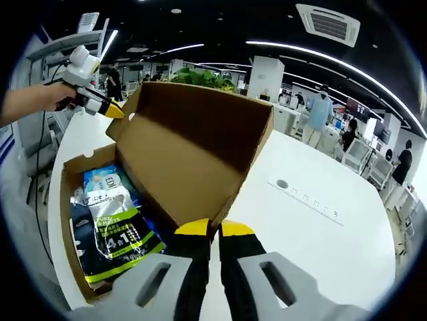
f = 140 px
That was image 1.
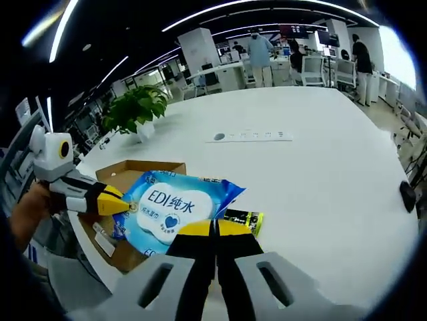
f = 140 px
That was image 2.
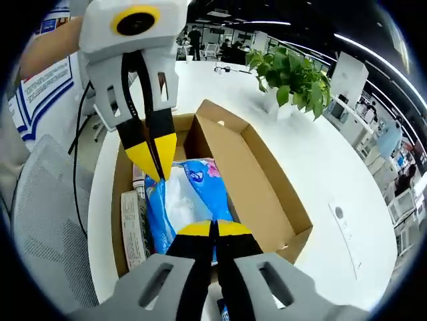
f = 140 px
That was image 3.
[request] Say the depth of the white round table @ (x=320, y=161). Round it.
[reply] about 39 cm
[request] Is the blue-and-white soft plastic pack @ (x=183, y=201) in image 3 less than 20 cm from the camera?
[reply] yes
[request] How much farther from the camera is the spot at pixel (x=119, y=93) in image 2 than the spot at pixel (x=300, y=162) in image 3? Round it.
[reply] 419 cm
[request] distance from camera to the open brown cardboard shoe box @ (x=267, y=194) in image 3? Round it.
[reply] about 25 cm
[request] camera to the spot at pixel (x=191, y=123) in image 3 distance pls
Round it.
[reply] about 30 cm
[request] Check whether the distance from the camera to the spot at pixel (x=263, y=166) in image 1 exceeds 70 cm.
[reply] no
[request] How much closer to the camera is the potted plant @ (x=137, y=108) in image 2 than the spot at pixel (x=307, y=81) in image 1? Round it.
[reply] 394 cm
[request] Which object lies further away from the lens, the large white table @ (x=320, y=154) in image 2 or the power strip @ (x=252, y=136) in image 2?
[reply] the power strip
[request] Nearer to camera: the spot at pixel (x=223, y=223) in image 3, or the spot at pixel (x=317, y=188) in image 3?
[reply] the spot at pixel (x=223, y=223) in image 3
